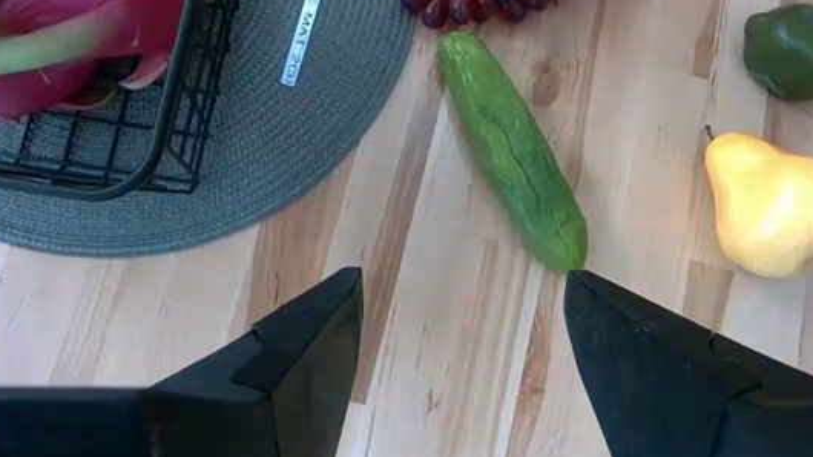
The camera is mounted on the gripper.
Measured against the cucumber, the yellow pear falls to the right in the image.
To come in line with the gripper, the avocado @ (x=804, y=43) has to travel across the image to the left.
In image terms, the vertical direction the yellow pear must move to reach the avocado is up.
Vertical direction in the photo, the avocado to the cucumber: down.
